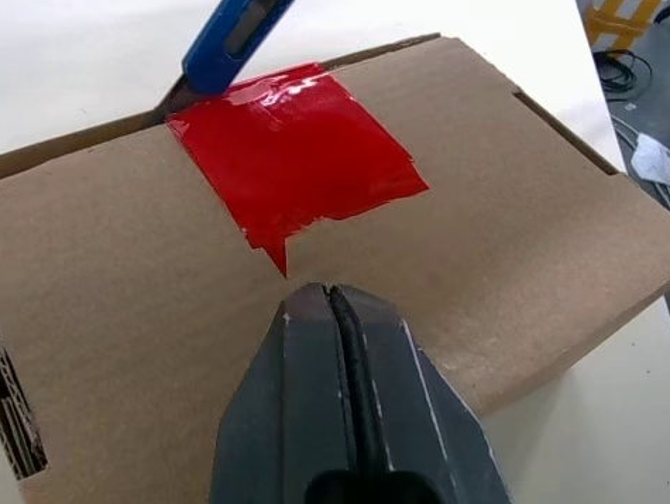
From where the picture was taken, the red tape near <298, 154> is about 13.8 cm away.
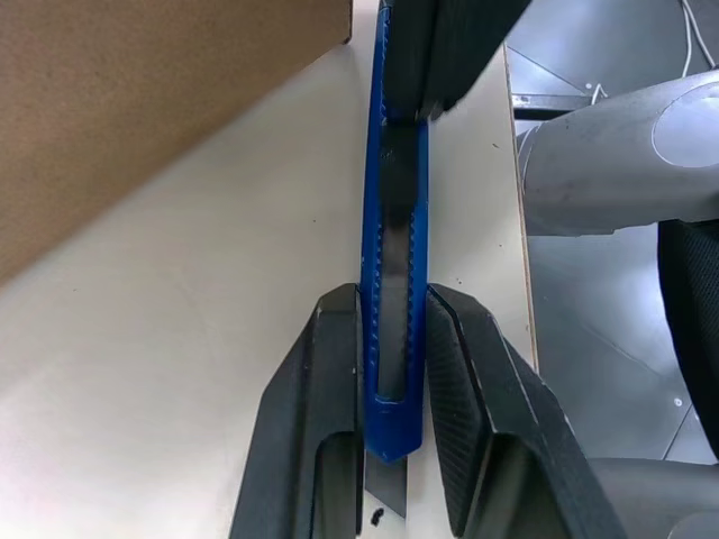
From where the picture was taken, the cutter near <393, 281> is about 9.7 cm away.
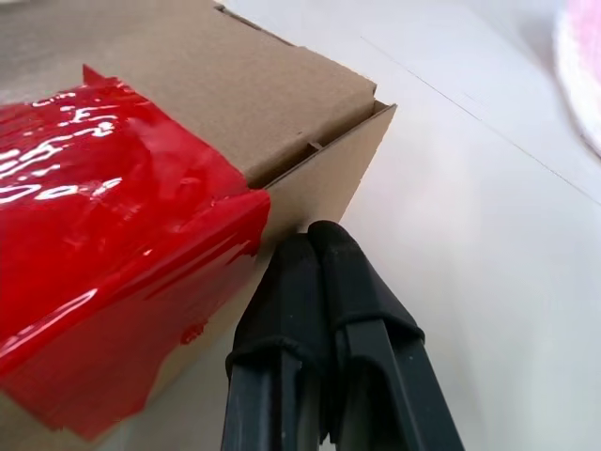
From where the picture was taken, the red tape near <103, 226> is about 5.7 cm away.
